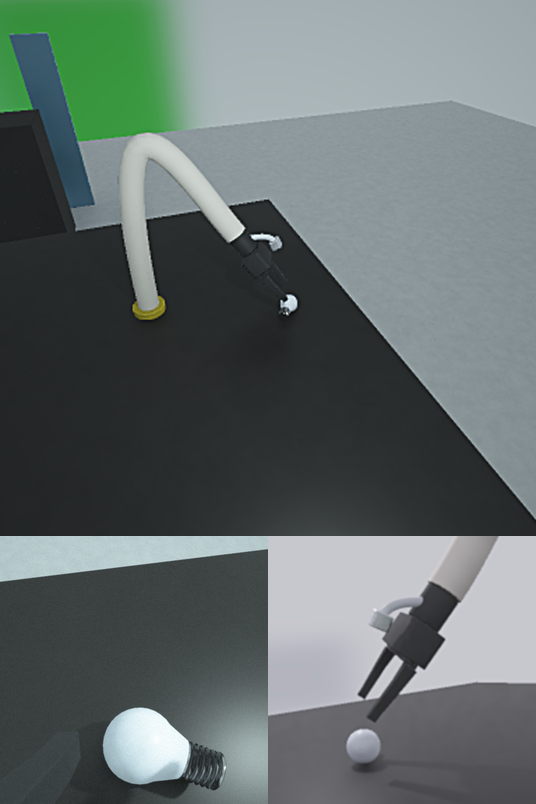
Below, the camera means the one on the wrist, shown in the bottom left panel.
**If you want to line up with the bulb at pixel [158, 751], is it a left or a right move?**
left

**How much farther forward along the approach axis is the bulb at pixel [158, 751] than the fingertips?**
2.6 centimeters

